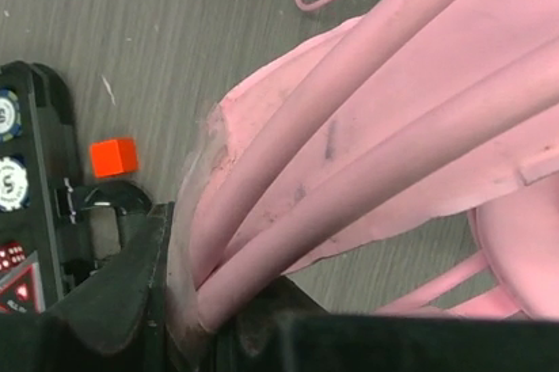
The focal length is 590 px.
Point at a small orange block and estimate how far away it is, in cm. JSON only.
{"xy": [110, 152], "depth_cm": 43.1}
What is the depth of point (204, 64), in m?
0.425
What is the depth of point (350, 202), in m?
0.081
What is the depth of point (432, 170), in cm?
8.1
